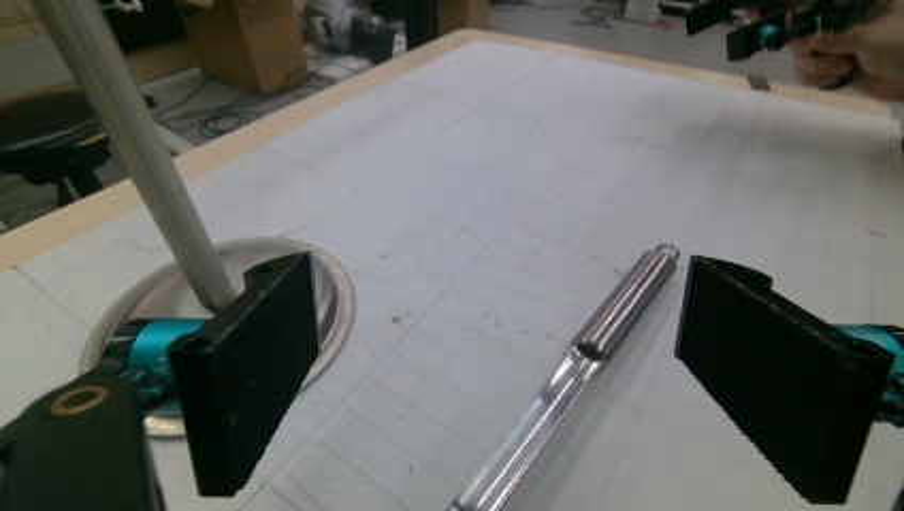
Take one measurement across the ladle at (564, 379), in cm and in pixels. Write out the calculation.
True size ≈ 1.8 cm
Opposite edges: (552, 371), (581, 392)
Size in the image = √((581 - 552)² + (392 - 371)²) = 36 px
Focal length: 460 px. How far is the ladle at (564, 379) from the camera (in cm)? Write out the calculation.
Distance from the camera = focal length × true size / size in the image = 460 × 1.8 / 36 = 23.0 cm
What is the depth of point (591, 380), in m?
0.239
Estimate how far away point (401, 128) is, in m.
0.467
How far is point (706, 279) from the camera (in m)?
0.090
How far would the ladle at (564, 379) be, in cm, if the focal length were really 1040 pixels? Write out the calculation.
Distance from the camera = focal length × true size / size in the image = 1040 × 1.8 / 36 = 52.0 cm
